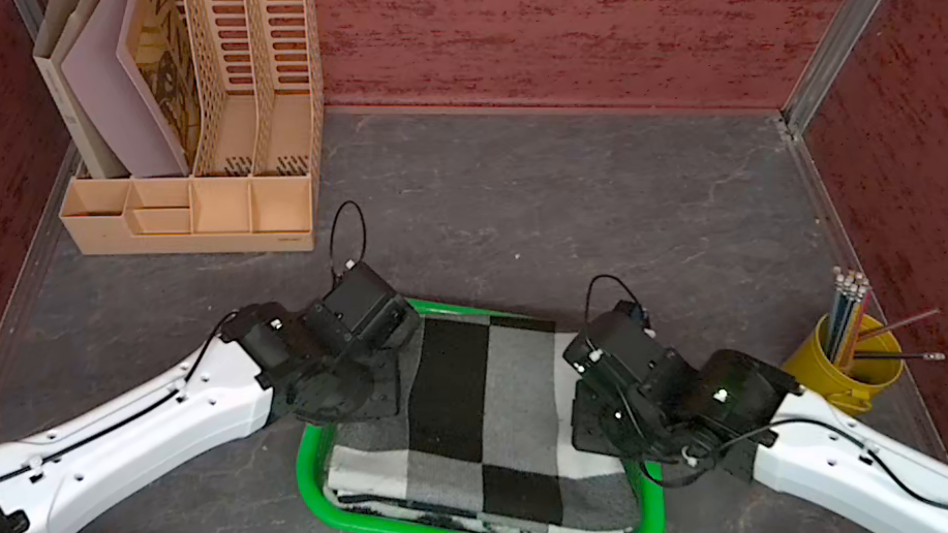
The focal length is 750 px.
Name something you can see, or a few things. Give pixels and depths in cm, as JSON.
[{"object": "brown patterned book", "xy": [161, 40], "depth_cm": 102.6}, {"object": "lilac folder", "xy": [127, 129], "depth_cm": 104.3}]
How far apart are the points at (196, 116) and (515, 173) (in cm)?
48.6
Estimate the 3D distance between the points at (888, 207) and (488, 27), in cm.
62.1
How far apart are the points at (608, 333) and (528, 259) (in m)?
0.443
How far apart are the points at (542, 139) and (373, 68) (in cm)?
29.4
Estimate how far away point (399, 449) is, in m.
0.760
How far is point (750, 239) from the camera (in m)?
1.072
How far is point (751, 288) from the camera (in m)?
1.030
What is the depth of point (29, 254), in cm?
110.9
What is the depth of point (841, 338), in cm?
84.9
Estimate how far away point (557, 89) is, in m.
1.240
